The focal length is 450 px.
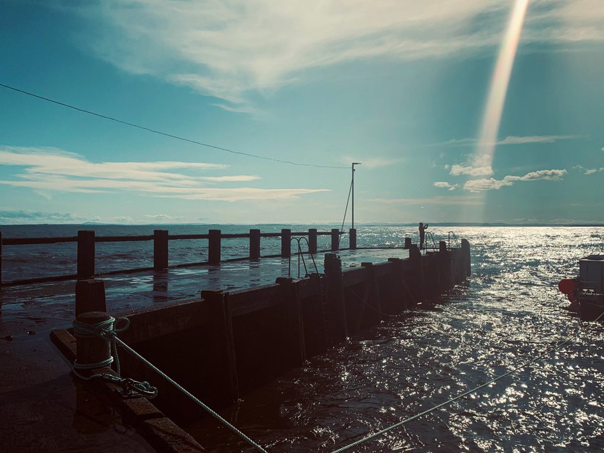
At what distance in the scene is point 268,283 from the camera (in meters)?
13.0

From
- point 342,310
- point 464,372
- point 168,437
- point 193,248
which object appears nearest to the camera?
point 168,437

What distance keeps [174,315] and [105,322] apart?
8.58 feet

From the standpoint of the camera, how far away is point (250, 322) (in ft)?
31.6

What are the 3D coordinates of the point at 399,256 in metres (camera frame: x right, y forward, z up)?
(5.09, 23.72, -1.58)

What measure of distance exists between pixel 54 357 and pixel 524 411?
7.52 metres

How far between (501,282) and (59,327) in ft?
84.1

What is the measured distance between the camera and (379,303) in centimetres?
1501

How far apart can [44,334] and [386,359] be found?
7.39 meters

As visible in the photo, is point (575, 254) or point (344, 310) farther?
point (575, 254)

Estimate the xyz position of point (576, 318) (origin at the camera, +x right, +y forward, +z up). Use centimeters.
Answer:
(1002, 1659, -338)

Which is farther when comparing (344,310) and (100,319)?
(344,310)

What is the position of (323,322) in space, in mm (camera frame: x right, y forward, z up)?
(543, 11749, -2499)

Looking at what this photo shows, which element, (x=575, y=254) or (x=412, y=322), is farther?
(x=575, y=254)

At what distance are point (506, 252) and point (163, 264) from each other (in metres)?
56.5

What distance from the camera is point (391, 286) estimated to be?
16884 millimetres

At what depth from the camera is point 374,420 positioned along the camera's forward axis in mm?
7426

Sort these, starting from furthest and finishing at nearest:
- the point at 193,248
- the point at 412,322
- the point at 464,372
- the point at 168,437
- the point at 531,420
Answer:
the point at 193,248, the point at 412,322, the point at 464,372, the point at 531,420, the point at 168,437

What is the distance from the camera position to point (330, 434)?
22.6ft

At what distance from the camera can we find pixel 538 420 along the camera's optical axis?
7.60 metres

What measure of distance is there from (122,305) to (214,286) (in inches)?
132

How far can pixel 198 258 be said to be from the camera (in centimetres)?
3553

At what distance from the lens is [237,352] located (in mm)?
9148
